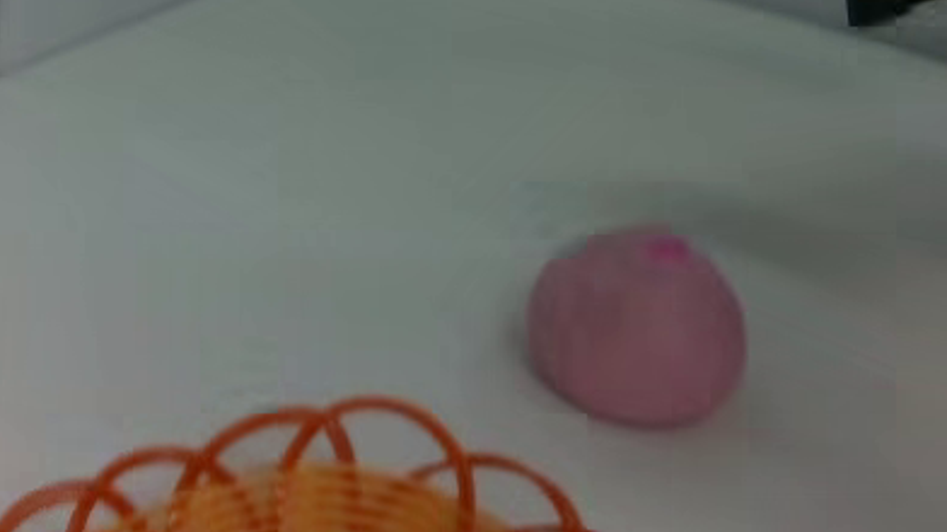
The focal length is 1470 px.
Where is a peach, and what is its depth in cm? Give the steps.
Location: (638, 320)
Opposite edges: (525, 328), (745, 328)
Size in pixels = 745 - 525 = 220 px
Physical size ≈ 6.5 cm
Distance = focal length · physical size / size in pixels = 1470 · 6.5 / 220 = 43.4 cm
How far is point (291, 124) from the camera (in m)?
0.619
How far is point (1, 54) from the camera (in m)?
0.613
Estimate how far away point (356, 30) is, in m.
0.736
